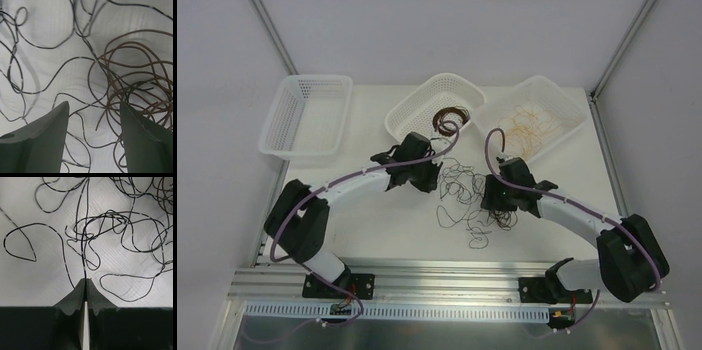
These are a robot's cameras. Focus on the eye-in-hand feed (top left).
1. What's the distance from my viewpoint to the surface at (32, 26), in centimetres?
Approximately 18.6 cm.
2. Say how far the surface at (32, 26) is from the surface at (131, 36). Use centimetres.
Around 10.8 cm.
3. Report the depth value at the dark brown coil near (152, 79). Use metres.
It's roughly 0.155 m from the lens.
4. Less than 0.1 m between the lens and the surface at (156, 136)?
Yes
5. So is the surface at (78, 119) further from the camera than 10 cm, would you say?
Yes
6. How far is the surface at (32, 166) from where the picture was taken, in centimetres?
Around 6.7 cm.
